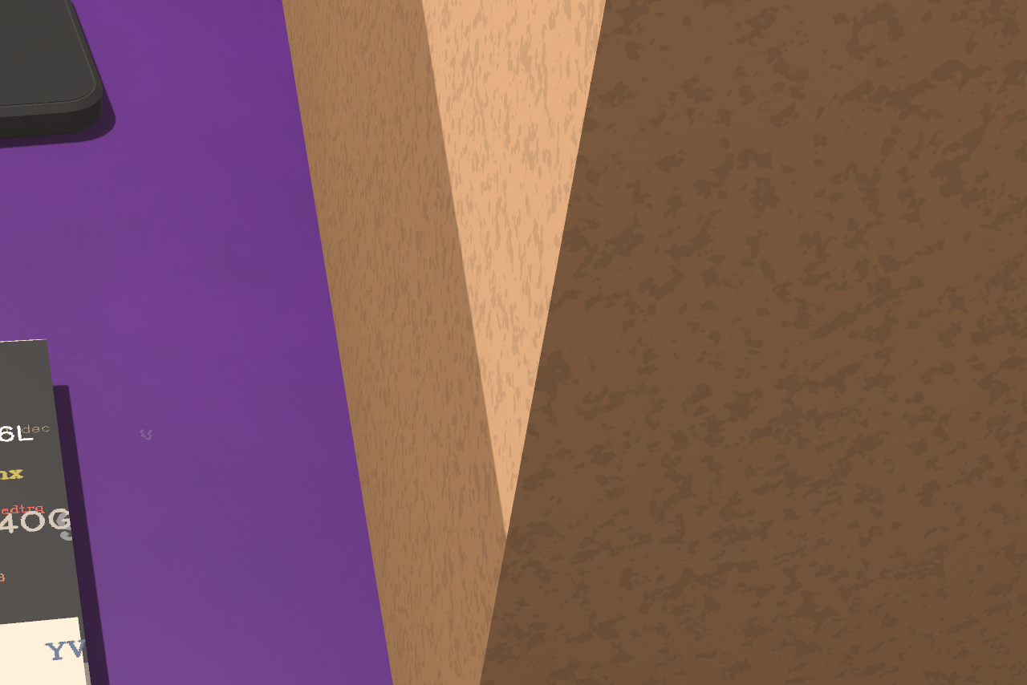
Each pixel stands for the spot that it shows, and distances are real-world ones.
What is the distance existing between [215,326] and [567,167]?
0.192 metres

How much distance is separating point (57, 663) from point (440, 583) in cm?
6.6

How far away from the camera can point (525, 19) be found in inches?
8.75

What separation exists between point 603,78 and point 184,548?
0.549ft

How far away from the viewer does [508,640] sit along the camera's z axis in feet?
0.801

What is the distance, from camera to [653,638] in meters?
0.248

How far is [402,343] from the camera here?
307 millimetres

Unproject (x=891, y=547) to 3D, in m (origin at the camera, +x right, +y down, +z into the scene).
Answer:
(0.048, 0.026, 0.245)

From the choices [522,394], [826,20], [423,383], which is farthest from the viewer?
[423,383]

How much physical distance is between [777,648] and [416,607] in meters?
0.064

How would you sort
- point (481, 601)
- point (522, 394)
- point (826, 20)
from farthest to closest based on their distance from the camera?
1. point (481, 601)
2. point (522, 394)
3. point (826, 20)

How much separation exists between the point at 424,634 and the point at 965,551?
83 millimetres

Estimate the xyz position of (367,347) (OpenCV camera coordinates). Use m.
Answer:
(-0.026, 0.001, 0.344)

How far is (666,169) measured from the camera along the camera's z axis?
202 mm

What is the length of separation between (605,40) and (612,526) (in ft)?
0.221

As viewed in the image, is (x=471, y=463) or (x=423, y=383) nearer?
(x=471, y=463)

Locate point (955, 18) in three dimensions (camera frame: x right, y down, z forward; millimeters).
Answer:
(45, -33, 197)

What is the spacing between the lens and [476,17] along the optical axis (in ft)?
0.819

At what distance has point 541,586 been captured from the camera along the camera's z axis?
0.239m

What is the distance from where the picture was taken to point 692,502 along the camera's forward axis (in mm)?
234

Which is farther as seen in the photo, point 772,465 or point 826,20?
point 772,465

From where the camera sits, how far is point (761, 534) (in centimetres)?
24.0
